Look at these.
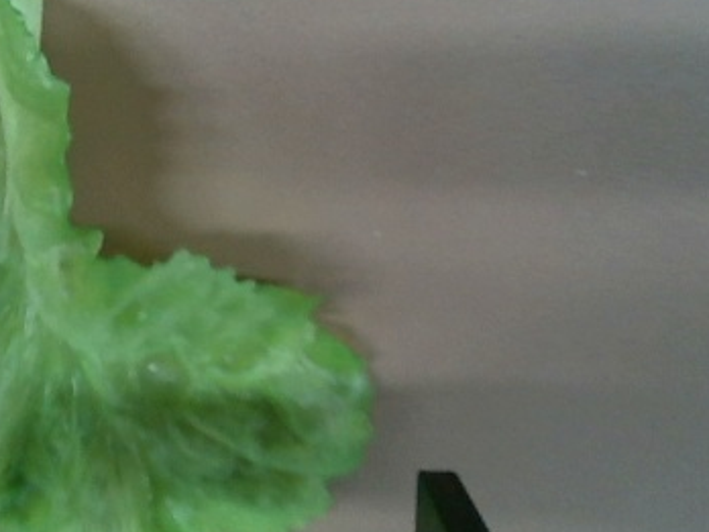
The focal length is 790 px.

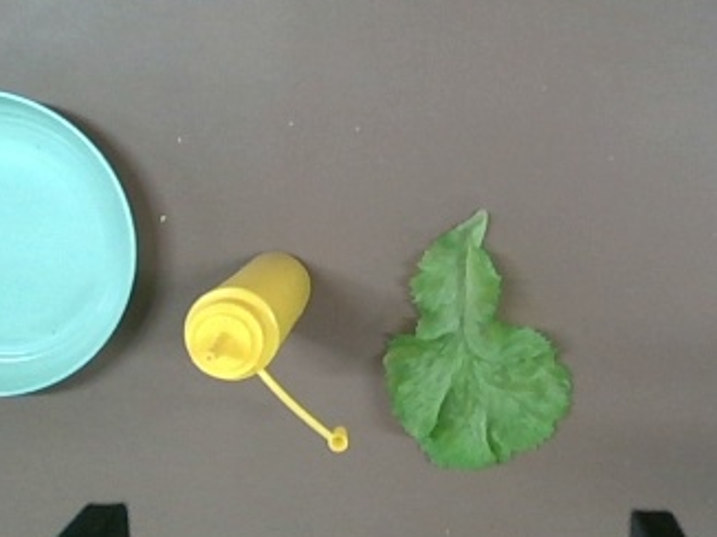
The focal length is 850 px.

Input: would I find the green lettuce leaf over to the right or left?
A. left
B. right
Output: B
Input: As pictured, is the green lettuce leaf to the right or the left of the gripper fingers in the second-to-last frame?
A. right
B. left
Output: B
